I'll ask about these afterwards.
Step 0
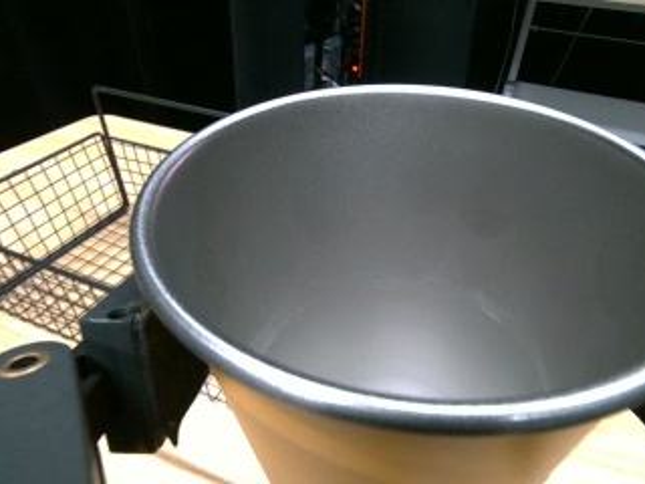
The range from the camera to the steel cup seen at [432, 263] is 12.7 cm.
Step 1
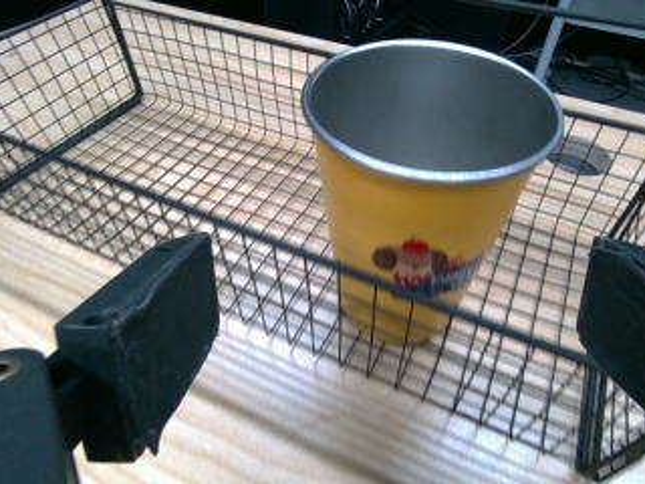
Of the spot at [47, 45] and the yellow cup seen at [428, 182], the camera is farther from the spot at [47, 45].
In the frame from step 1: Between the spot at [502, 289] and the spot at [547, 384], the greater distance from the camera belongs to the spot at [502, 289].
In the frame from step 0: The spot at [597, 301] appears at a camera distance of 8.2 cm.
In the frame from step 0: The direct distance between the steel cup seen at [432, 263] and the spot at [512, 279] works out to 2.5 cm.
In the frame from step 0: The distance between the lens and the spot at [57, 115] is 152.0 cm.
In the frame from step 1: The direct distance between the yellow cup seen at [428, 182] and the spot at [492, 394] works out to 12.3 cm.
